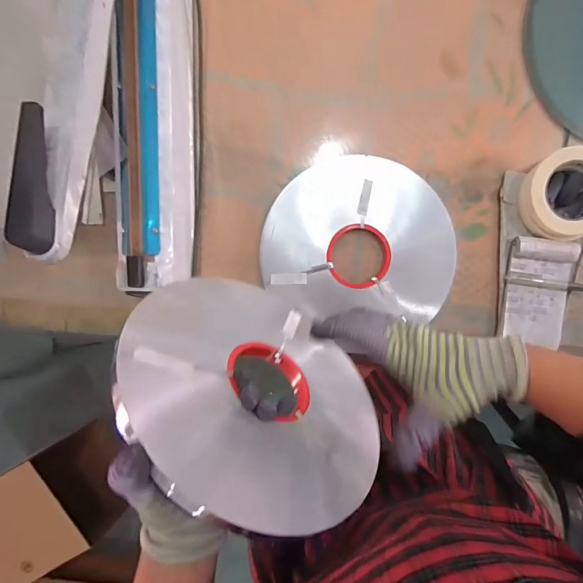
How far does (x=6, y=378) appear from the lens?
1.356 metres

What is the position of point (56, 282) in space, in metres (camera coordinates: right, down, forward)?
(-0.348, -0.011, 0.597)

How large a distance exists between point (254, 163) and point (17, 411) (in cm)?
132.7

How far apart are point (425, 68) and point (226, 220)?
35.3 centimetres

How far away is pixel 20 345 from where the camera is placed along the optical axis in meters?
1.330

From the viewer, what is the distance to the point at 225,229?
56.5cm

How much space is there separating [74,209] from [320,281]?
303 millimetres

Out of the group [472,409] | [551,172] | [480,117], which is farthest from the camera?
[480,117]

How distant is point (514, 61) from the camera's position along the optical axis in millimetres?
522

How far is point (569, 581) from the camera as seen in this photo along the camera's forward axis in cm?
18.0

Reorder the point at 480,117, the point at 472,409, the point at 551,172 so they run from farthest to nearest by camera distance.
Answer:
the point at 480,117
the point at 551,172
the point at 472,409

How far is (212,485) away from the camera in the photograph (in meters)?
0.325

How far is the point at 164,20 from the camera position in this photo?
1.627 feet

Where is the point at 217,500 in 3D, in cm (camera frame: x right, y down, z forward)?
(-6.3, 18.3, 32.2)

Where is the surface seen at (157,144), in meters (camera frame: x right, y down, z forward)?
(-0.162, -0.178, 0.491)

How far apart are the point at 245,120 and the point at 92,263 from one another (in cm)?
30.1

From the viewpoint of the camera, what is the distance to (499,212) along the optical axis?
1.731 ft

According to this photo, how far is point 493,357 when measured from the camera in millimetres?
274

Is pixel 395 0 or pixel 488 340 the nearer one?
pixel 488 340

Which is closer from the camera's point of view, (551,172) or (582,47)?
(551,172)

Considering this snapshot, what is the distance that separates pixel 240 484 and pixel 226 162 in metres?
0.423

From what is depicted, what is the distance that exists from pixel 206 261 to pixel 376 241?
0.823 feet

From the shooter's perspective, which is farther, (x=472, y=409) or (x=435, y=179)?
(x=435, y=179)
